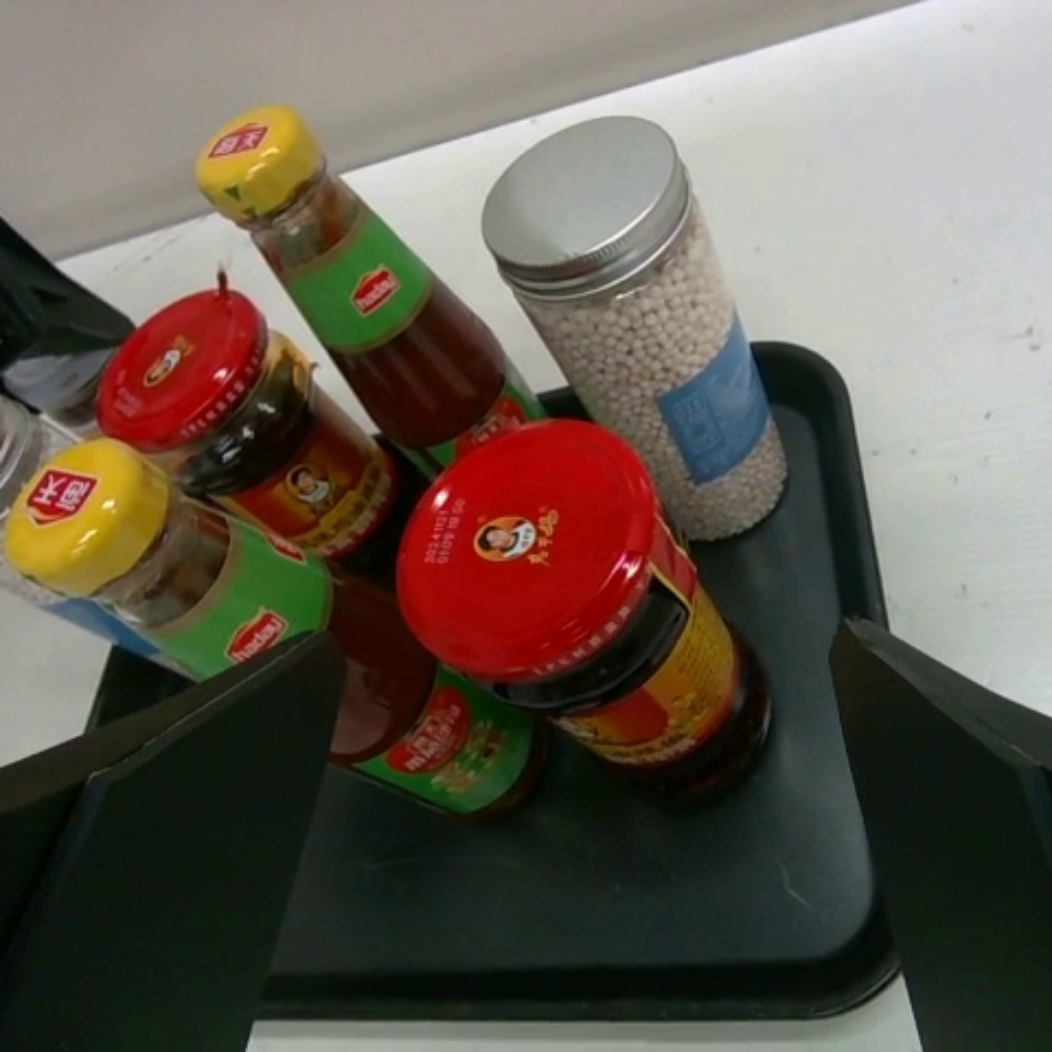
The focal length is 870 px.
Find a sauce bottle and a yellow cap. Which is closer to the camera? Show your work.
Sauce bottle: at (430, 373), depth ≈ 27.8 cm
Yellow cap: at (90, 513), depth ≈ 16.9 cm
Comparison: 16.9 < 27.8
Answer: yellow cap
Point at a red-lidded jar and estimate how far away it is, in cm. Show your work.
Pixel: (549, 575)
Opposite edges: (485, 685), (693, 564)
Size in the image = √((693 - 485)² + (685 - 564)²) = 241 px
Real size ≈ 5.7 cm
Distance from the camera = focal length · real size / size in the image = 870 · 5.7 / 241 = 20.6 cm
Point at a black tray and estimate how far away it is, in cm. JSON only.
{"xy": [597, 904], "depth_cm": 28.5}
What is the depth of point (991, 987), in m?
0.087
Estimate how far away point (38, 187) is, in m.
0.674
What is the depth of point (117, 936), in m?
0.082
